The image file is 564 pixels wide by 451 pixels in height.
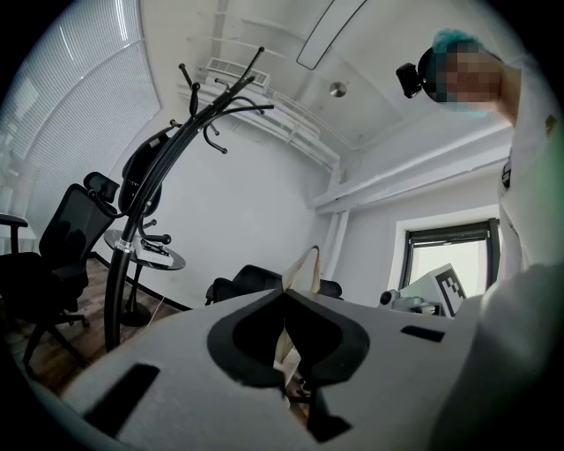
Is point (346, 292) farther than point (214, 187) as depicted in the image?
No

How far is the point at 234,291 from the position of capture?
2.057ft

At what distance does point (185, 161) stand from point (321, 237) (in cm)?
230.6

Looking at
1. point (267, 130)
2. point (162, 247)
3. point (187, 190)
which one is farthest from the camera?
point (267, 130)

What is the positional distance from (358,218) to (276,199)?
3.767 feet

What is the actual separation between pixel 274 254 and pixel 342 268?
888mm

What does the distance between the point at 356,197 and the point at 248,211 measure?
1.350m

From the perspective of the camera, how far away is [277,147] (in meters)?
2.025

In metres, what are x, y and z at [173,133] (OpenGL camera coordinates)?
(-1.632, 1.361, -1.425)

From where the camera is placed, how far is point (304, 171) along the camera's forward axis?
2125 millimetres

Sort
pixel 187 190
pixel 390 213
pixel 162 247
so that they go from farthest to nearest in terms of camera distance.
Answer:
pixel 187 190 → pixel 390 213 → pixel 162 247

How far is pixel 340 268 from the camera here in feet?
4.959

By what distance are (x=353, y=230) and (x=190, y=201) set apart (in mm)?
2114

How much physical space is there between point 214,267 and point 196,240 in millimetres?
405

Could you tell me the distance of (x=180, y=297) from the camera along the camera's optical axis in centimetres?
130.7

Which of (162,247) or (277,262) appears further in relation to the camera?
(277,262)

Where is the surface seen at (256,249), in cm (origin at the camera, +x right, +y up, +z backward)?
(-34.1, -33.4, -169.3)

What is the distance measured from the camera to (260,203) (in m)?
1.798

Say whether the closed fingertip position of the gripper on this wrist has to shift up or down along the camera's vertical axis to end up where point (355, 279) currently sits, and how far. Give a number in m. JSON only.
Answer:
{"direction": "down", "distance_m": 0.555}

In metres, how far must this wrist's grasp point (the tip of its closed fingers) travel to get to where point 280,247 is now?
1.724

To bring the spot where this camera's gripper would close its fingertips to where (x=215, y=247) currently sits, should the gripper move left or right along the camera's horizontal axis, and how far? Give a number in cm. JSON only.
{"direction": "left", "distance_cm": 83.0}

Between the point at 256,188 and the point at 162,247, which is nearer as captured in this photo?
the point at 162,247

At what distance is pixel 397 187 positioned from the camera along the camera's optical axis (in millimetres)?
980

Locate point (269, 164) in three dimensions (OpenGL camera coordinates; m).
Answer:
(-0.200, 0.919, -1.935)

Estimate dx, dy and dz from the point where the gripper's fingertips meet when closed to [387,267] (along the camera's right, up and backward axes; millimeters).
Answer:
(1005, -365, -949)

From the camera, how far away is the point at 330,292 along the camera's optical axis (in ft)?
3.675

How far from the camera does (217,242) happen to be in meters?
1.542
